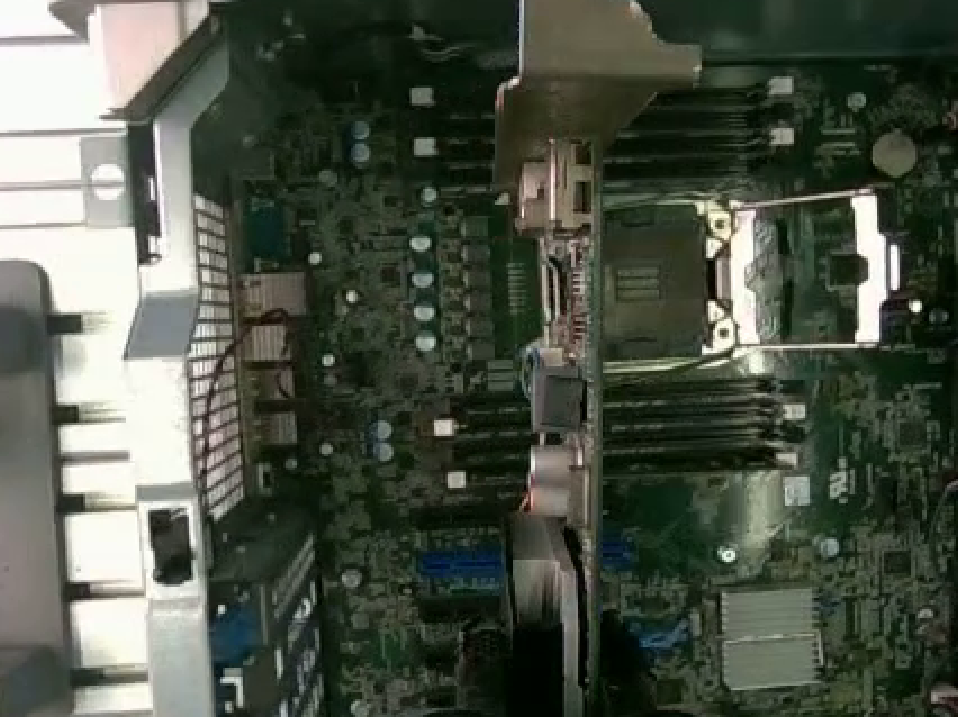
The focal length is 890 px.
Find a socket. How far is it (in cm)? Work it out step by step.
Location: (662, 266)
Opposite edges: (655, 205), (655, 358)
Apparent span = 358 - 205 = 153 px
True span ≈ 6.5 cm
Distance = focal length × true span / apparent span = 890 × 6.5 / 153 = 37.8 cm
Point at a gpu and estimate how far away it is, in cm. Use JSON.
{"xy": [558, 515], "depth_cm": 15.5}
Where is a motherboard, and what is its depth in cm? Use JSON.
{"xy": [356, 293], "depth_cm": 36.5}
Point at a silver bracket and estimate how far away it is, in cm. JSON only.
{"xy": [583, 57], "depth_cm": 11.9}
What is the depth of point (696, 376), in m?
0.384
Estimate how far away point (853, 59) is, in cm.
37.7
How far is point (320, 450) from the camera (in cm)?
36.7
